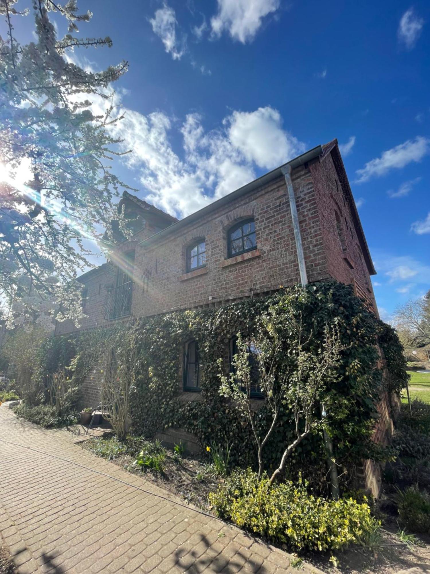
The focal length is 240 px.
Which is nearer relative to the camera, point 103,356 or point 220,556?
point 220,556

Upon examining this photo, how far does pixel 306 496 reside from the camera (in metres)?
3.21

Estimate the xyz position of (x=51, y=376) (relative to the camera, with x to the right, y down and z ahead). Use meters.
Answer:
(-8.01, 4.39, 11.75)

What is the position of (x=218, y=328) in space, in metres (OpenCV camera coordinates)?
(0.08, 0.99, 5.77)

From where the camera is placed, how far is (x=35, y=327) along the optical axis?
13.1m

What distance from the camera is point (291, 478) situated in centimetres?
395

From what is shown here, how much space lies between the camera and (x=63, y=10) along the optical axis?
359cm

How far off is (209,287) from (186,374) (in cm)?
256

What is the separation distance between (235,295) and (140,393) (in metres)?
4.15

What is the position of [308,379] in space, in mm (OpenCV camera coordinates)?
(1440, 1418, 3699)

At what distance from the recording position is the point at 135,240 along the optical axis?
10.6 metres

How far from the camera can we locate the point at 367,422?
358 cm

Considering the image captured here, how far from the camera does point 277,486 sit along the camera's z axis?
352 centimetres

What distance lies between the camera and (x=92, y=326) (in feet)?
38.4

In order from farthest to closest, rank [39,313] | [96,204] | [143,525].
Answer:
1. [39,313]
2. [96,204]
3. [143,525]

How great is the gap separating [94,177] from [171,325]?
4.17 m

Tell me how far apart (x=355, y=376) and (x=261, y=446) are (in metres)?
1.87

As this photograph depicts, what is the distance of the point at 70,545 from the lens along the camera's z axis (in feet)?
9.29

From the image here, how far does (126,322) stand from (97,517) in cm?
657

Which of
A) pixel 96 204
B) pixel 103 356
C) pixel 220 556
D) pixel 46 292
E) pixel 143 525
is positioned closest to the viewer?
pixel 220 556

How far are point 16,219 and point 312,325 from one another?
19.4ft

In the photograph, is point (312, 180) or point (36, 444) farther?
point (36, 444)
